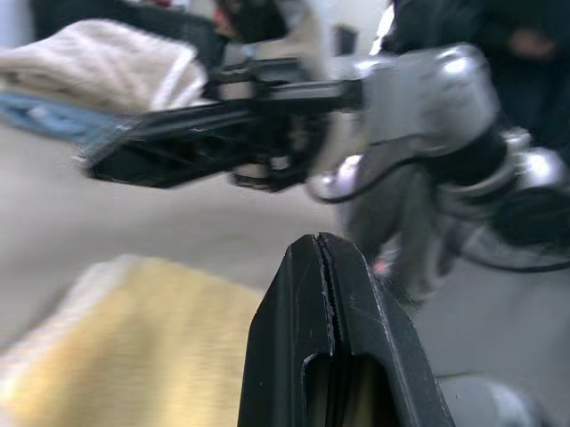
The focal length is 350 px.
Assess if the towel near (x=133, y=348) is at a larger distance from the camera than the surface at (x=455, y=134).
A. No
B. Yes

A. No

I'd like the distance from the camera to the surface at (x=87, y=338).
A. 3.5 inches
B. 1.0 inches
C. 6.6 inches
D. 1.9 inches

C. 6.6 inches

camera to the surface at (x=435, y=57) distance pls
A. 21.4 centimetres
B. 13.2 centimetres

A. 21.4 centimetres

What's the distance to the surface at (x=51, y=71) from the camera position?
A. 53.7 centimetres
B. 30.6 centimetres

B. 30.6 centimetres

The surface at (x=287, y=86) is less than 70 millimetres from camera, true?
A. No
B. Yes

A. No

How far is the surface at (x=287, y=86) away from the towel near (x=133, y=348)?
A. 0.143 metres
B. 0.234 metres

A. 0.143 metres

